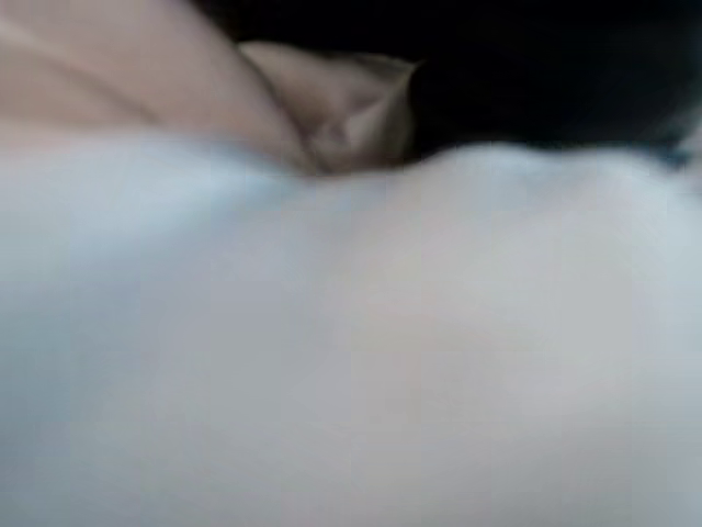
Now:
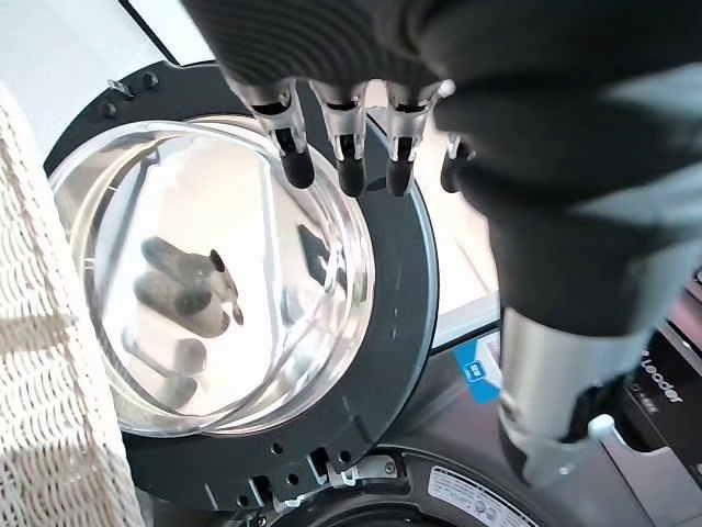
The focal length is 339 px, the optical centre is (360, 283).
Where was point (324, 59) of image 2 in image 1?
moved
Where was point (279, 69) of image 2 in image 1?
moved
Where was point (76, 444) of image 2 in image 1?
out of view
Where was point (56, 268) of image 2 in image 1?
out of view
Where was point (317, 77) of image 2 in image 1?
moved
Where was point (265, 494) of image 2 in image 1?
out of view
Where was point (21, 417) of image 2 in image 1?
out of view
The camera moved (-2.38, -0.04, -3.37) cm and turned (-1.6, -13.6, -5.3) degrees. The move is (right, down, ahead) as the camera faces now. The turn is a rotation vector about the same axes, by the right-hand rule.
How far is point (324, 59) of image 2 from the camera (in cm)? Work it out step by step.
Match in image 1: it moved, so can't triangulate
Depth ≈ 7.3 cm
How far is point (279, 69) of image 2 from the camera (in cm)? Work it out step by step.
Match in image 1: it moved, so can't triangulate
Depth ≈ 7.9 cm
